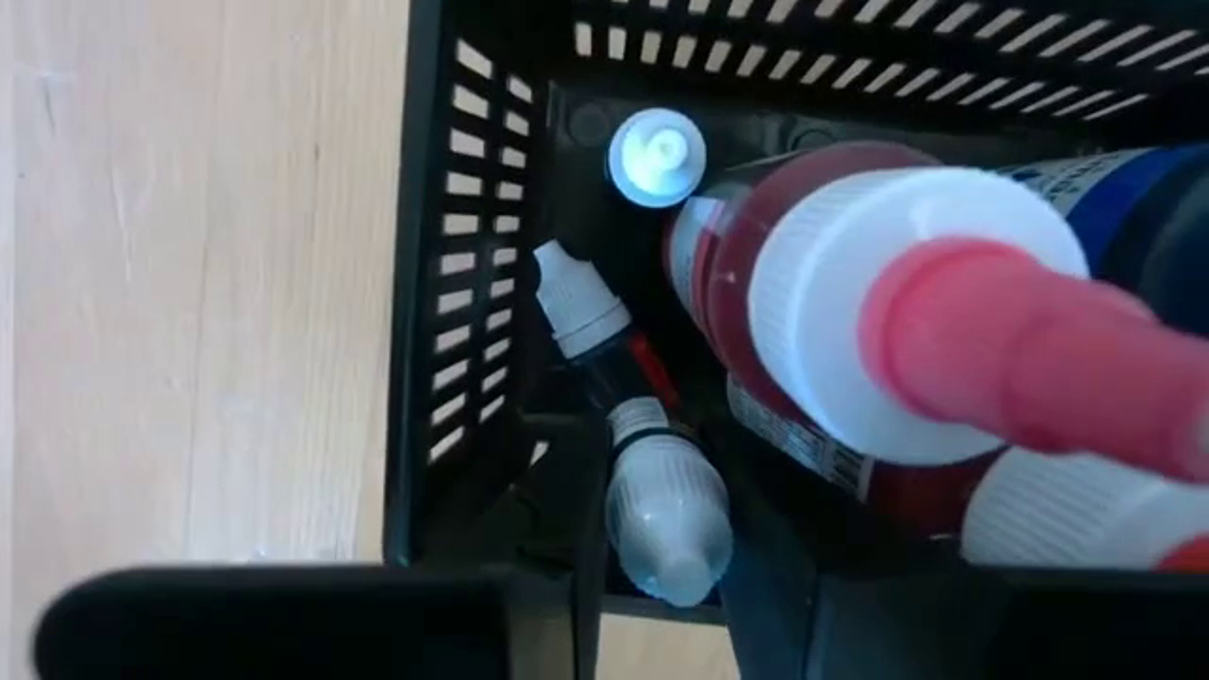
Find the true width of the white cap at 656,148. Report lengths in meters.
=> 0.018
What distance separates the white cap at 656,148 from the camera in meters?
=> 0.108
